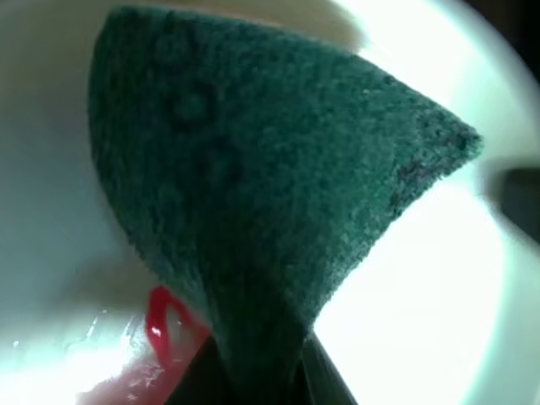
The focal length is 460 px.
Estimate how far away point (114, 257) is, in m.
0.109
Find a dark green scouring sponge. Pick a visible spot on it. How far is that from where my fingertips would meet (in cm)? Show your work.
Where the fingertips would meet: pixel (257, 348), depth ≈ 9.5 cm
Dark green scouring sponge: pixel (272, 148), depth ≈ 7.4 cm
Ahead = object depth − fingertip depth = 7.4 − 9.5 = -2.1 cm
Right of the fingertips ≈ 0.3 cm
Down from the fingertips ≈ -3.9 cm
Straight-line distance = √(ahead² + right² + down²) = √((-2.1)² + 0.3² + (-3.9)²) = 4.4 cm
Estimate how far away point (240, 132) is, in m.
0.074
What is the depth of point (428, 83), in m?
0.128
